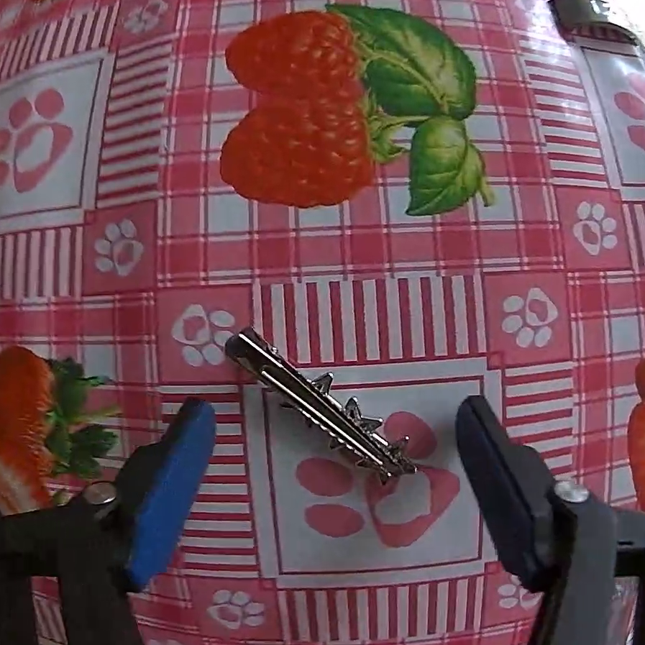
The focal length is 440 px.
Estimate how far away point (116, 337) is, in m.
0.128
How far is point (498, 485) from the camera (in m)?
0.083
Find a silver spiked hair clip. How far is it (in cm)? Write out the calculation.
Position in the image: (319, 410)
Edges: (236, 334), (410, 473)
Span in the image = √((410 - 236)² + (473 - 334)²) = 223 px
Real span ≈ 6.5 cm
Depth = focal length × real span / span in the image = 440 × 6.5 / 223 = 12.8 cm
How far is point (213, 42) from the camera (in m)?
0.137
